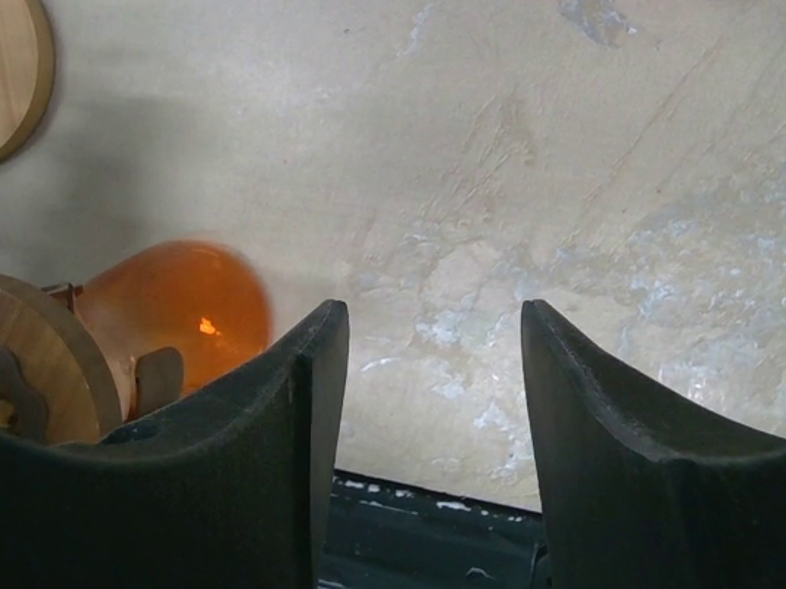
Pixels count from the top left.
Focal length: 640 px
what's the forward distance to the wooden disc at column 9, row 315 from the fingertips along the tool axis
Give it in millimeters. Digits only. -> 25
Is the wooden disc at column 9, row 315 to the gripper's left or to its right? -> left
